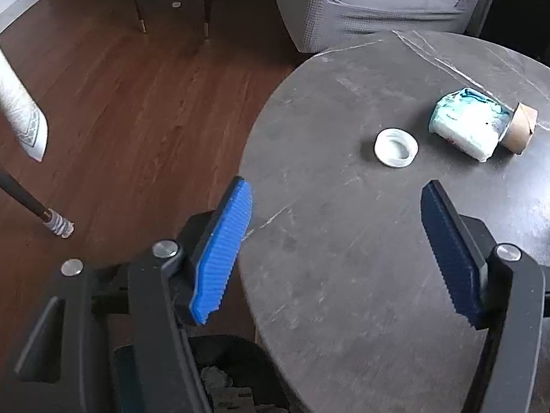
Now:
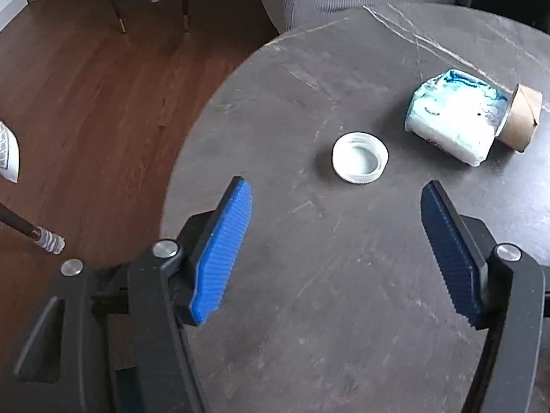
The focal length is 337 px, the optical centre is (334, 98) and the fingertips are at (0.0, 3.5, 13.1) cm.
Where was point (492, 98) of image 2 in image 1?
[497, 112]
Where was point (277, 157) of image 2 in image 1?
[331, 142]
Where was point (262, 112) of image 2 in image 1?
[317, 108]
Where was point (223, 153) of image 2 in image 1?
[287, 137]
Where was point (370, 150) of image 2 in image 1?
[402, 143]
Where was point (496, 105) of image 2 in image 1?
[500, 117]
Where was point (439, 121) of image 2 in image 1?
[456, 125]
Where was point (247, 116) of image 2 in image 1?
[304, 110]
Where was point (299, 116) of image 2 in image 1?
[346, 113]
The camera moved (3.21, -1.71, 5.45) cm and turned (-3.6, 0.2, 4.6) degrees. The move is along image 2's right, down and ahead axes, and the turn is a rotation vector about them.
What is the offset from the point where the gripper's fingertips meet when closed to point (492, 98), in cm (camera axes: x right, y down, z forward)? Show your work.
Same point in image 1: (497, 112)
Lens distortion: noticeable, but triangulation still works here
With the camera's turn undone = (497, 112) rotated by (3.6, -0.2, -4.6) degrees = (495, 78)
Shift in y = 78 - 98 = -20 px
Pixels from centre = 78 - 98 = -20 px
Depth = (focal length * move down - pixels from centre * move ahead) / shift = (337 * (-1.71) - (-20) * 5.45) / (-20) = (-576.27 - (-109)) / (-20) = -467.27 / (-20) = 23.4 cm
Right of the camera ≈ 11.9 cm
Down from the camera ≈ 0.0 cm
From the fingertips = (right, down, depth) - fingertips = (11.9, 0.0, 23.4) - (0.0, 3.5, 13.1) = (11.9, -3.5, 10.3) cm
Would the fingertips close on that exact spot? no
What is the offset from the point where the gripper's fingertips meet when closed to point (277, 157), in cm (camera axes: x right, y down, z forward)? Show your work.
Same point in image 1: (331, 142)
Lens distortion: small
With the camera's turn undone = (331, 142) rotated by (3.6, -0.2, -4.6) degrees = (333, 121)
Shift in x = 333 - 277 = 56 px
Pixels from centre = 333 - 334 = -1 px
Depth = (focal length * move right - pixels from centre * move ahead) / shift = (337 * 3.21 - (-1) * 5.45) / 56 = (1081.77 - (-5.45)) / 56 = 1087.22 / 56 = 19.4 cm
Right of the camera = (x - centre x) * depth / focal length = (277 - 334) * 19.4 / 337 = -3.3 cm
Down from the camera = (y - centre y) * depth / focal length = (157 - 98) * 19.4 / 337 = 3.4 cm
From the fingertips = (right, down, depth) - fingertips = (-3.3, 3.4, 19.4) - (0.0, 3.5, 13.1) = (-3.3, -0.1, 6.3) cm
Would the fingertips close on that exact spot? no
